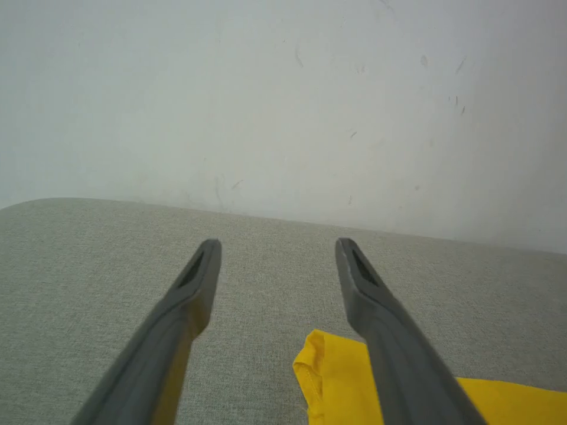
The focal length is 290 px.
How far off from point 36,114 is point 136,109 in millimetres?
188

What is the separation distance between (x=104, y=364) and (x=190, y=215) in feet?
0.795

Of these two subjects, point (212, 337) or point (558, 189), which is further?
point (558, 189)

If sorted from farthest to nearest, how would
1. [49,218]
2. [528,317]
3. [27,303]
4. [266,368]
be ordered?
[49,218] → [528,317] → [27,303] → [266,368]

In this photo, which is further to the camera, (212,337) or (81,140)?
(81,140)

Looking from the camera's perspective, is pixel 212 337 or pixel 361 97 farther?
pixel 361 97

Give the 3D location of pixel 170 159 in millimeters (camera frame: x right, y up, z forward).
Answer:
(-215, 101, 554)

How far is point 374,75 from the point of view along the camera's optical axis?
47.2 cm

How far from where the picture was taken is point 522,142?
1.718 feet

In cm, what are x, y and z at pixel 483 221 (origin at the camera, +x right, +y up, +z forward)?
(43.3, -2.0, 61.5)

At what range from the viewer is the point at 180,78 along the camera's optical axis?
48.0 centimetres

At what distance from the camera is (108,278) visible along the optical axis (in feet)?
0.954

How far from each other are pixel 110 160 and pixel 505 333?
25.80 inches

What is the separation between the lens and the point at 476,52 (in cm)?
45.0

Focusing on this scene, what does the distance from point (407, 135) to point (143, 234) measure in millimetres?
462

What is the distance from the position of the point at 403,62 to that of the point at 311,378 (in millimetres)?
476

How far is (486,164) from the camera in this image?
54.8cm

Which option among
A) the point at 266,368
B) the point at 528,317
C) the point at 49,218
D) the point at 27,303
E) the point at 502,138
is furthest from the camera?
the point at 502,138

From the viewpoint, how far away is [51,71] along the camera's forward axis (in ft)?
1.562

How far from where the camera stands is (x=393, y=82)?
0.477 m

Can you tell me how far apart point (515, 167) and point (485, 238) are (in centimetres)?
16.8

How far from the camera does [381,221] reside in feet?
2.023

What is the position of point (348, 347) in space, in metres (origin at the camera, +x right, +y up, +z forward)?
(0.052, -0.110, 0.236)
